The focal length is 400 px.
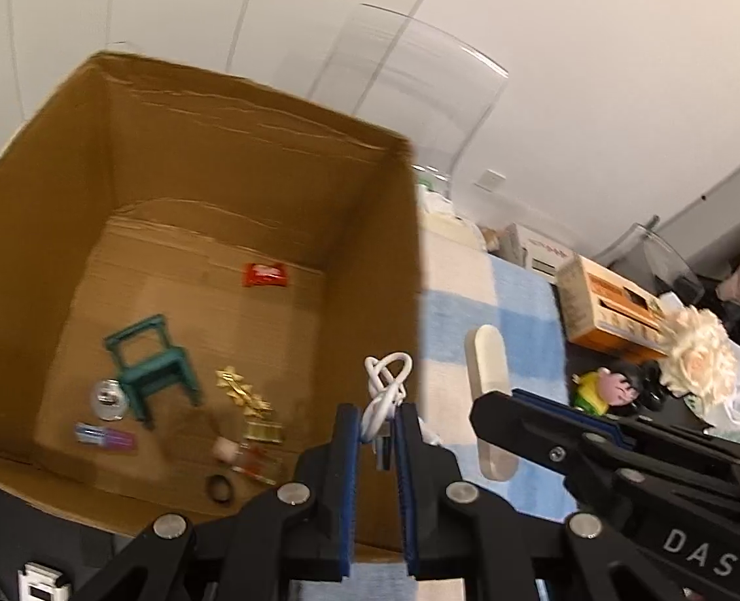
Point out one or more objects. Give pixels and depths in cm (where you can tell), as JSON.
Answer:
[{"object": "open cardboard box", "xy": [236, 141], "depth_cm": 31.4}, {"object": "coiled white USB cable", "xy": [385, 386]}, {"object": "orange carton", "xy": [606, 305], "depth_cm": 59.7}, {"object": "red packet", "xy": [265, 275], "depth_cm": 41.4}, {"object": "small green chair", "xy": [151, 363], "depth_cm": 27.8}]

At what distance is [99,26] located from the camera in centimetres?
78.1

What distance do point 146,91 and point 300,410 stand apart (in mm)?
323

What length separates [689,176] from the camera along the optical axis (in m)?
1.233

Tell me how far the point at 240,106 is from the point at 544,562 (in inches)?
13.02

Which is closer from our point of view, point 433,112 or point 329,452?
point 329,452

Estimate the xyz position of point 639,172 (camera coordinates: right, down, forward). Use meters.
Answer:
(1.068, -0.516, 1.280)

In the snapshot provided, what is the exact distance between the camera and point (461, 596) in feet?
1.154

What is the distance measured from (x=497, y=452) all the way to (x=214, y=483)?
27.1cm

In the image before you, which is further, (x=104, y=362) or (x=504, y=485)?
(x=504, y=485)

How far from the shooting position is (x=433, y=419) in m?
0.441

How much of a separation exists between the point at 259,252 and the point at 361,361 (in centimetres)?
21.3

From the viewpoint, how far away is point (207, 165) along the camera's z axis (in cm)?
33.8

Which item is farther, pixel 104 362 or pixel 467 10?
pixel 467 10

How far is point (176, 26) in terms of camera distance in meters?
0.848

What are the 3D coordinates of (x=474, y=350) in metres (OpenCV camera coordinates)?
(0.042, 0.020, 0.159)

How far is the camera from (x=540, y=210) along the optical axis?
153.3cm

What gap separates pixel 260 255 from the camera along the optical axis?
0.435 metres
